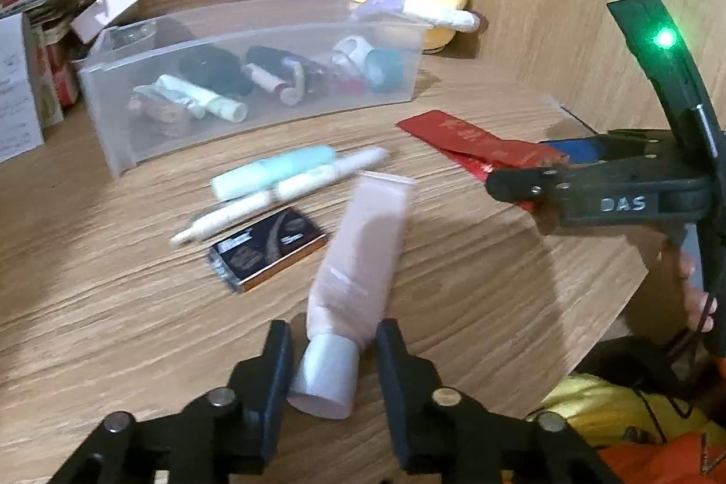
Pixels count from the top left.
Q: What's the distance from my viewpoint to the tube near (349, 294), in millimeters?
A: Depth: 135 millimeters.
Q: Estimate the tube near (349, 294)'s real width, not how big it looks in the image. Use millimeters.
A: roughly 30 millimeters
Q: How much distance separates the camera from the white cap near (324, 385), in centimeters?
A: The camera is 10.0 centimeters from the white cap near (324, 385).
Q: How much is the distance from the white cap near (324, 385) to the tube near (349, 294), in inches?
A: It comes to 1.7 inches.
